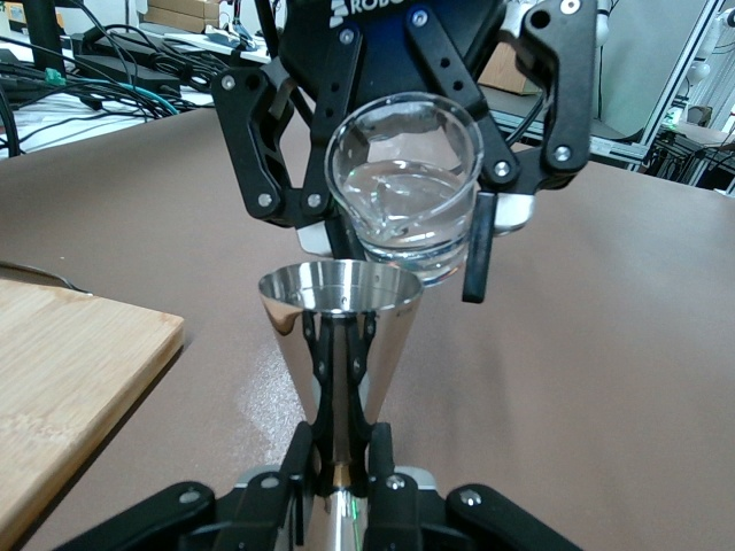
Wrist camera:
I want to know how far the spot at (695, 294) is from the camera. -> ~508 millimetres
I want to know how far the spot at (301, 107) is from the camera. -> ~204 millimetres
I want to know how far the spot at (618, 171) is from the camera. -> ~1110 millimetres
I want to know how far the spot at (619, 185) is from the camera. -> ~955 millimetres
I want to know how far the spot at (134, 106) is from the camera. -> ~717 millimetres
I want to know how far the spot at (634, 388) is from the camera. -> ~327 millimetres
